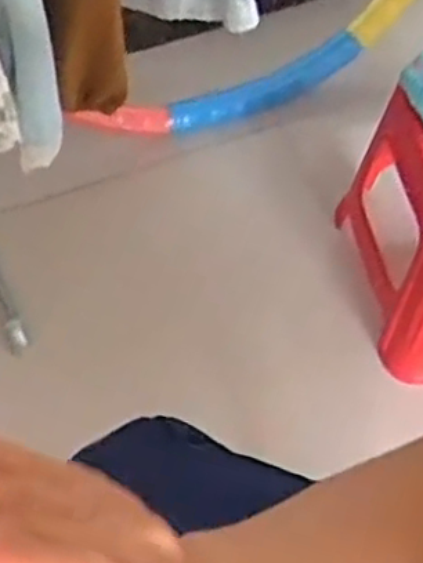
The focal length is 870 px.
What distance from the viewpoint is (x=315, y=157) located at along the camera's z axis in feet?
4.476

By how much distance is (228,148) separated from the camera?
1.349 metres

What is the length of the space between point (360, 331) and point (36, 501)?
1.134 metres

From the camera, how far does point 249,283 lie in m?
1.347

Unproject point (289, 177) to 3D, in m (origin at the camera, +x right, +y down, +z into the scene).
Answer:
(0.118, -0.158, 1.359)

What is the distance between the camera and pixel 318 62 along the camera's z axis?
1.370 metres

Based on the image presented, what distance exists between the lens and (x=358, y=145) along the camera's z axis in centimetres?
137.3

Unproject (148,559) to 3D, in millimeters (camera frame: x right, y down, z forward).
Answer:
(-16, 71, 219)

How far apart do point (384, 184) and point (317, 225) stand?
0.156 metres

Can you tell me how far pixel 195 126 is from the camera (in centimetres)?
133.1

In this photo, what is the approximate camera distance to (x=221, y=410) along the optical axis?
129.3 cm

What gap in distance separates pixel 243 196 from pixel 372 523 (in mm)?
1008

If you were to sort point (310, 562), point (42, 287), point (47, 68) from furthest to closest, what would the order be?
point (42, 287), point (47, 68), point (310, 562)

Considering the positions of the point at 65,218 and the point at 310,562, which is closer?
the point at 310,562

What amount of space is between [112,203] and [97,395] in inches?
11.39

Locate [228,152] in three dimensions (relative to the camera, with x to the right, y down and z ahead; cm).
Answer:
(2.5, -19.6, 135.1)

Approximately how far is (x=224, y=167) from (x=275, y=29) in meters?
0.326

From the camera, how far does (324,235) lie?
1.349 meters

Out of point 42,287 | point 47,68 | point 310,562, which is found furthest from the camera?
point 42,287

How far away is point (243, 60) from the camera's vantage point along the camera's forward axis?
60.65 inches

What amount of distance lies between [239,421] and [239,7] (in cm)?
62.0

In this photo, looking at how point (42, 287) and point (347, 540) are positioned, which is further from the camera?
point (42, 287)
